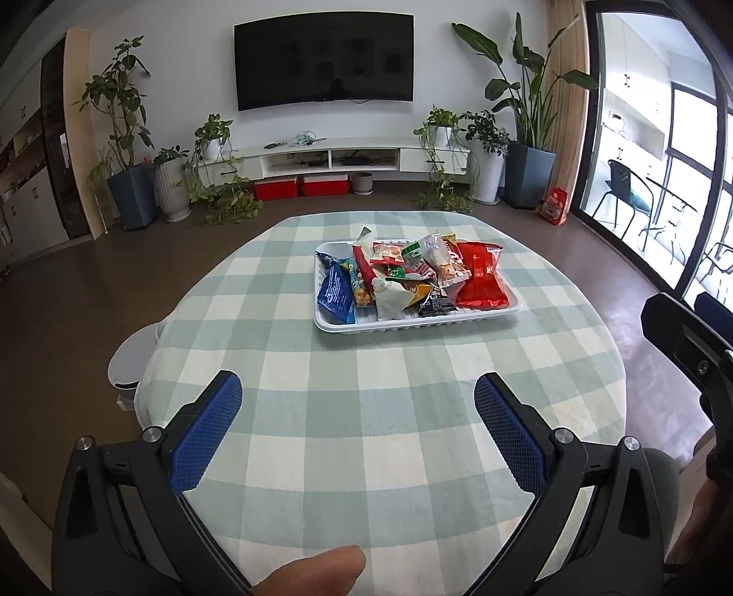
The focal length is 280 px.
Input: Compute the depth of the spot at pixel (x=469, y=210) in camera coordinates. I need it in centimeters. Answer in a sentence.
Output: Looking through the camera, the spot at pixel (x=469, y=210) is about 186.4 cm away.
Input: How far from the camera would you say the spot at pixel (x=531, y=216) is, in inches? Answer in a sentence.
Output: Along the camera's viewing axis, the spot at pixel (x=531, y=216) is 74.5 in out.
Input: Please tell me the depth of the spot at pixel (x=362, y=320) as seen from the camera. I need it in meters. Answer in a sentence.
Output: From the lens, the spot at pixel (x=362, y=320) is about 0.357 m away.
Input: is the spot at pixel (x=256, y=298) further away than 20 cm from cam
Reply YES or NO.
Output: YES
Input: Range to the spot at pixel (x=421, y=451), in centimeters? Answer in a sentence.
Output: The spot at pixel (x=421, y=451) lies at roughly 22.7 cm from the camera.
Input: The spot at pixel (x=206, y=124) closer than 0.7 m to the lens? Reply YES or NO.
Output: NO
